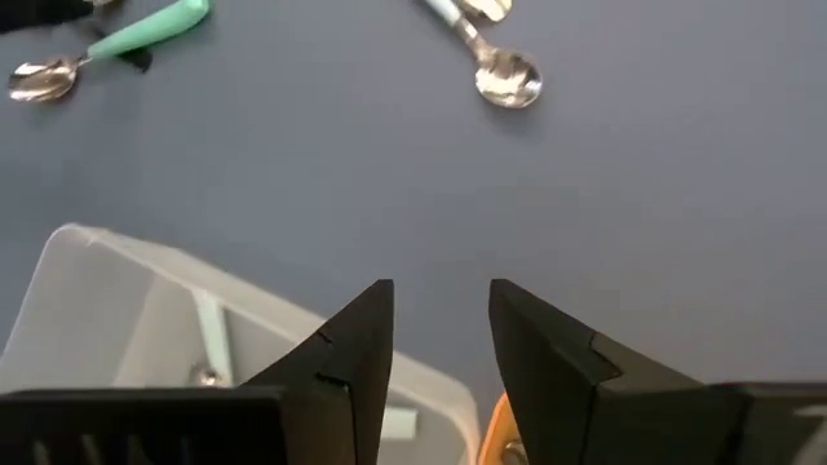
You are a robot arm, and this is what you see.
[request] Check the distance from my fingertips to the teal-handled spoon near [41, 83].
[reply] 41.2 cm
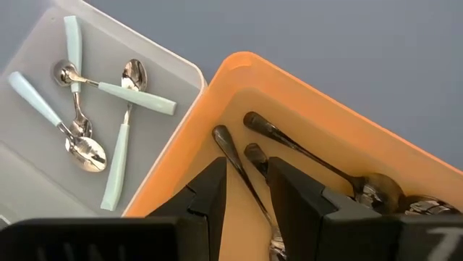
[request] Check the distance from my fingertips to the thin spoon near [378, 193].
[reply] 16.0 cm
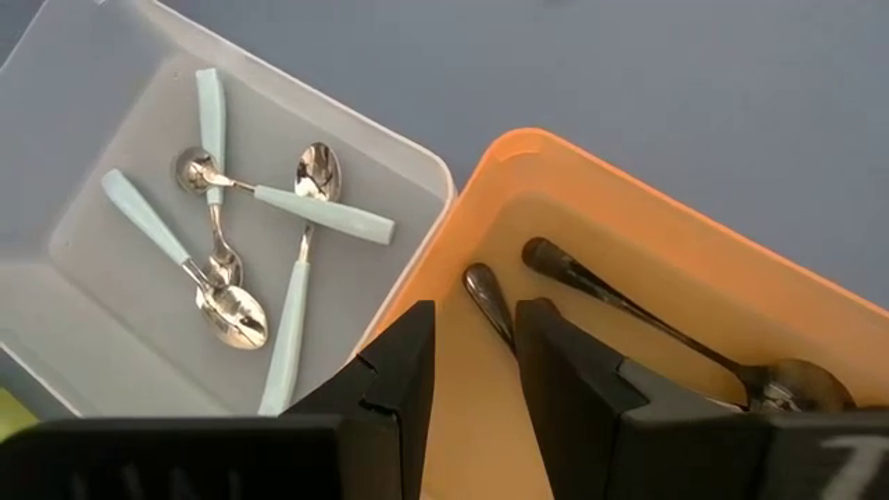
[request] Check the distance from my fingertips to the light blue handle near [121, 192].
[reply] 28.2 cm
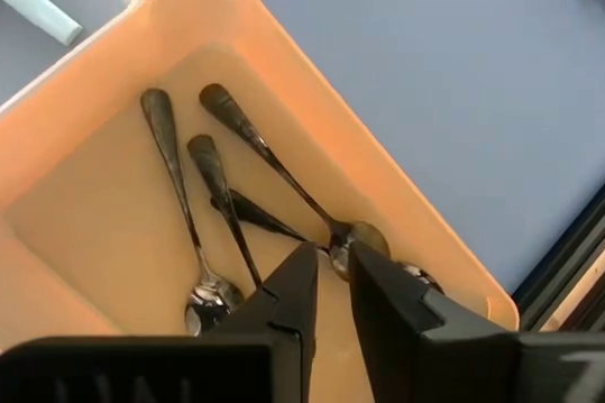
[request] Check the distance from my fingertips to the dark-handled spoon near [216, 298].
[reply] 13.2 cm
